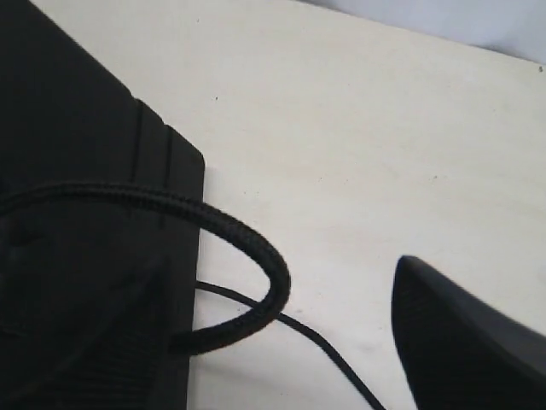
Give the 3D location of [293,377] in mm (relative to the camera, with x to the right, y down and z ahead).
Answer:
(17, 145, 326)

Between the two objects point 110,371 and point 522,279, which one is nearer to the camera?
point 110,371

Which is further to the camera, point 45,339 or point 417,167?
point 417,167

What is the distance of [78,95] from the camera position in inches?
7.55

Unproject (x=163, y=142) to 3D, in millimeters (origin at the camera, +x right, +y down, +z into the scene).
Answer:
(-72, -31, 280)

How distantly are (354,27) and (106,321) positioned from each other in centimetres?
42.7

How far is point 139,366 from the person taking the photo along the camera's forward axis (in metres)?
0.096

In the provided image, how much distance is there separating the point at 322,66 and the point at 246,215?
0.173 m

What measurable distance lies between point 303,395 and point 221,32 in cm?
33.6

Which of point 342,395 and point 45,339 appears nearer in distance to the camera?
point 45,339

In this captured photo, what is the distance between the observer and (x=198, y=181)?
1.150ft

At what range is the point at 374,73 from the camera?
0.425 metres

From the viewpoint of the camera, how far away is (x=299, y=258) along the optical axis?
355 mm

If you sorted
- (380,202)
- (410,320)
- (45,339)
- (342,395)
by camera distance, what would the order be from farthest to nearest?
(380,202), (342,395), (410,320), (45,339)

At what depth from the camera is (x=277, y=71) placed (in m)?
0.414

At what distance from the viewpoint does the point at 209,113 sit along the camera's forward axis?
0.391 metres

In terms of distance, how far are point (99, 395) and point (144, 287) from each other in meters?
0.026

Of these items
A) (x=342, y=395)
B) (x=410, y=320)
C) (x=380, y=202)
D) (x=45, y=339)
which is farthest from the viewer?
(x=380, y=202)

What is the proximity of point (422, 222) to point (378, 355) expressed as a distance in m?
0.122

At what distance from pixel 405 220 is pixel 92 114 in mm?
277

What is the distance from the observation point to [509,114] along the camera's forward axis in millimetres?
428

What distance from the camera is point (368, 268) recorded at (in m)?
0.359

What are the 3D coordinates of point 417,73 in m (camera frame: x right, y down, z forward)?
(0.148, -0.117, 0.431)
